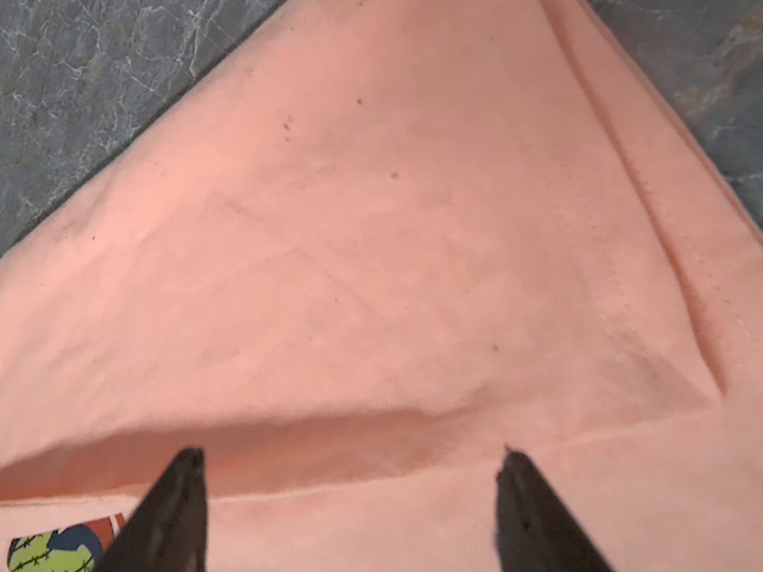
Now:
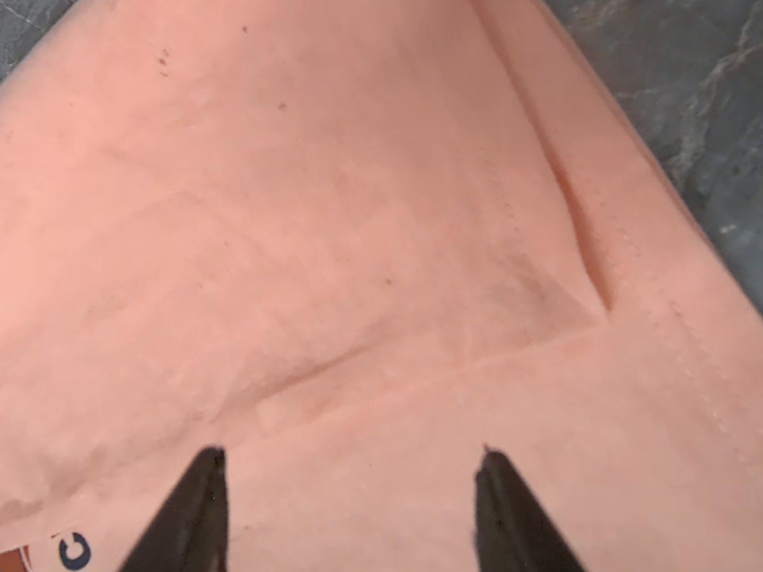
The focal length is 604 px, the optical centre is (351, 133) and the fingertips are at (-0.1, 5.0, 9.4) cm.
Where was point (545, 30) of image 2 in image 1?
[658, 116]
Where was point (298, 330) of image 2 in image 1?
[404, 388]
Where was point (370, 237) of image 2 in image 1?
[477, 304]
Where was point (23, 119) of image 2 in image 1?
[147, 179]
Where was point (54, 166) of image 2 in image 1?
[179, 215]
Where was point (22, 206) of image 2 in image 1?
[146, 251]
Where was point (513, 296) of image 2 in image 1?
[623, 372]
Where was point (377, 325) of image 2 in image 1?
[482, 390]
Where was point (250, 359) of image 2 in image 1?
[357, 412]
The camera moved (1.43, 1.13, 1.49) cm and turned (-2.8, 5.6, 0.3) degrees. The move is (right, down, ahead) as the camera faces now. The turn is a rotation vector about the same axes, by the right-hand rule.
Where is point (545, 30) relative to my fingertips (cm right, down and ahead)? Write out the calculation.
In image 1: (658, 116)
Lens distortion: small, but non-square pixels can throw off triangulation
Depth ≈ 15.3 cm
Right of the camera = (x - centre x) * depth / focal length = (545 - 351) * 15.3 / 604 = 4.9 cm
Down from the camera = (y - centre y) * depth / focal length = (30 - 133) * 15.3 / 604 = -2.6 cm
From the fingertips = (right, down, depth) - fingertips = (4.9, -2.6, 15.3) - (-0.1, 5.0, 9.4) = (5.0, -7.6, 5.9) cm
Between the fingers? no
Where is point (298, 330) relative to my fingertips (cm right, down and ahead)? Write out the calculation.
In image 1: (404, 388)
Lens distortion: small
Corrected for the turn = (404, 388) rotated by (2.8, -5.6, -0.3) degrees = (346, 353)
Disparity in x = 346 - 298 = 48 px
Pixels from centre = 346 - 351 = -5 px
Depth = (focal length * move right - pixels from centre * move ahead) / disparity = (604 * 1.43 - (-5) * 1.49) / 48 = (863.72 - (-7.45)) / 48 = 871.17 / 48 = 18.1 cm
Right of the camera ≈ -1.6 cm
Down from the camera ≈ 5.5 cm
From the fingertips = (right, down, depth) - fingertips = (-1.6, 5.5, 18.1) - (-0.1, 5.0, 9.4) = (-1.5, 0.5, 8.7) cm
Between the fingers? no
